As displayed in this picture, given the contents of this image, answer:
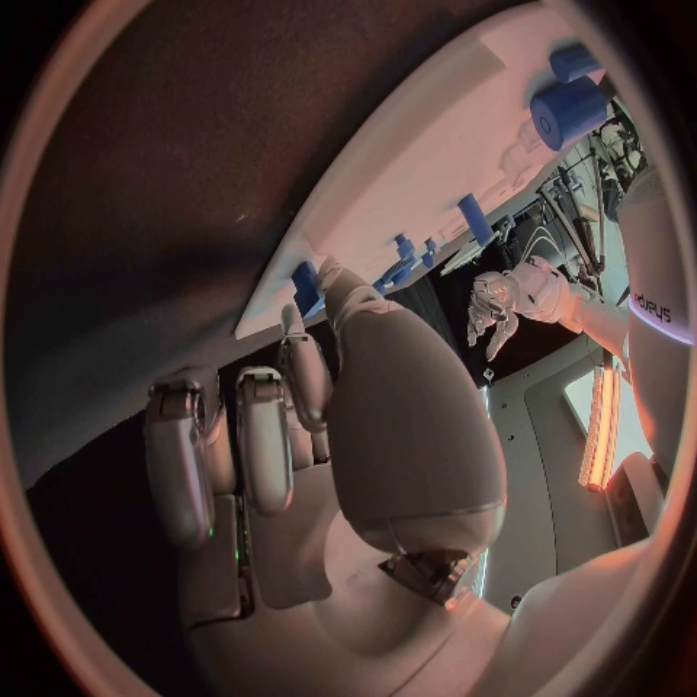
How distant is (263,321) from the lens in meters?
0.18

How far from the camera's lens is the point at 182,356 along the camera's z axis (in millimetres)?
127

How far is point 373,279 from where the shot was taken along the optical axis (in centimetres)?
28.2

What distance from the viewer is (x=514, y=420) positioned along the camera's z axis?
5.034ft

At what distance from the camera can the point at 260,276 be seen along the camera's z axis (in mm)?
117

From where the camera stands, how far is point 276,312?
18.8 cm

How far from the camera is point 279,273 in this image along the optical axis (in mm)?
118

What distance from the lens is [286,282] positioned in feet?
0.45

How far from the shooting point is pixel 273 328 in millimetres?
232
